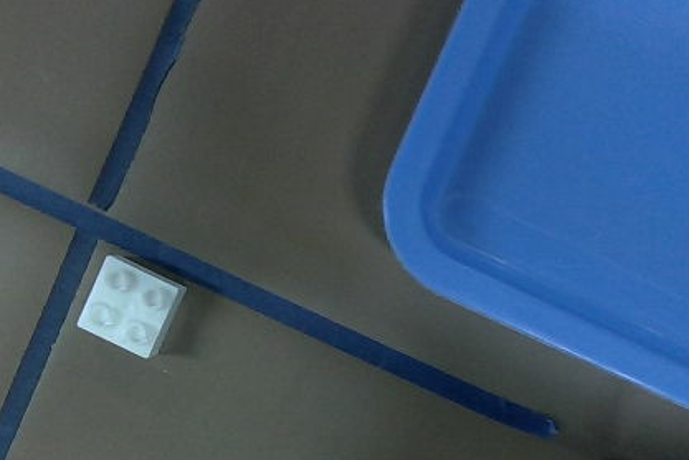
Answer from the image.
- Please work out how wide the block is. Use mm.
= 35
